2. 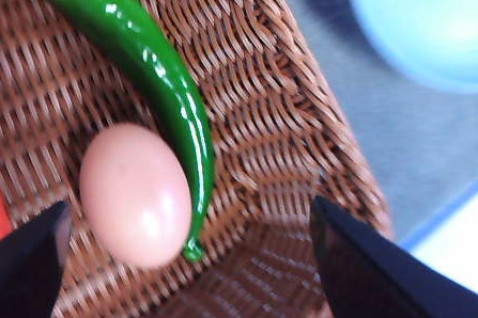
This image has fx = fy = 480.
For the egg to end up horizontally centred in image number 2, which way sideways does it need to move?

Right

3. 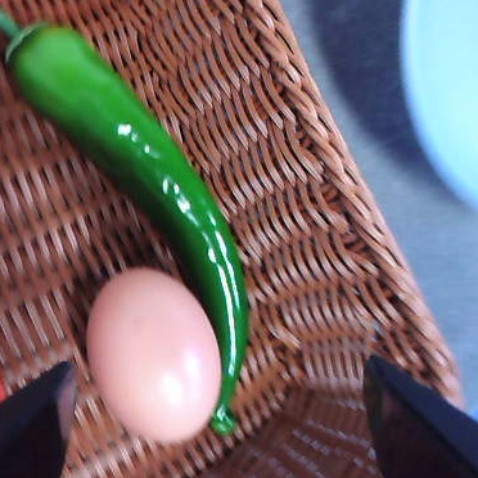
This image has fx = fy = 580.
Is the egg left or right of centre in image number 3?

Left

